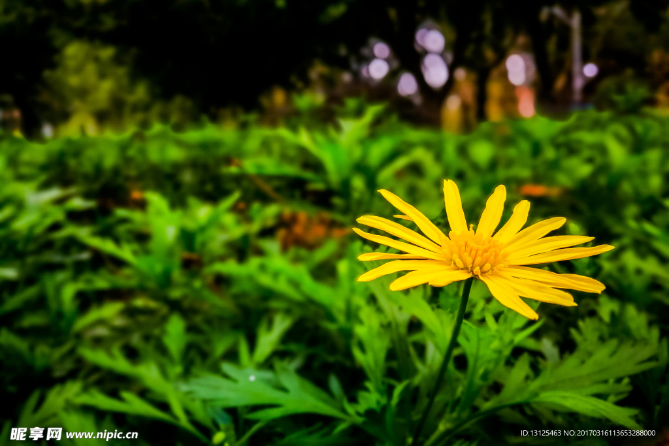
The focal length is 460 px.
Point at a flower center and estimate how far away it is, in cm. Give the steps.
Location: (474, 252)
Opposite edges: (442, 243), (504, 260)
Apparent size = sqrt((504 - 442)^2 + (260 - 243)^2) = 64 px
Actual size ≈ 1.3 cm
Depth = focal length * actual size / apparent size = 460 * 1.3 / 64 = 9.3 cm
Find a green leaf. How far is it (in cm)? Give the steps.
Location: (266, 392)
Opposite edges: (185, 384), (350, 418)
Apparent size = sqrt((350 - 185)^2 + (418 - 384)^2) = 168 px
Actual size ≈ 5.0 cm
Depth = focal length * actual size / apparent size = 460 * 5.0 / 168 = 13.7 cm
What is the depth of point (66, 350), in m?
0.201
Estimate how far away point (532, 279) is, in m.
0.087
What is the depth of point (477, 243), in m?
0.094
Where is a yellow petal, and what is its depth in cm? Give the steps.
Location: (562, 255)
Opposite edges: (504, 262), (613, 247)
Apparent size = sqrt((613 - 504)^2 + (262 - 247)^2) = 110 px
Actual size ≈ 2.1 cm
Depth = focal length * actual size / apparent size = 460 * 2.1 / 110 = 8.8 cm
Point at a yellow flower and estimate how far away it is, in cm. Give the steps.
Location: (481, 252)
Opposite edges: (353, 230), (602, 284)
Apparent size = sqrt((602 - 353)^2 + (284 - 230)^2) = 255 px
Actual size ≈ 5.1 cm
Depth = focal length * actual size / apparent size = 460 * 5.1 / 255 = 9.2 cm
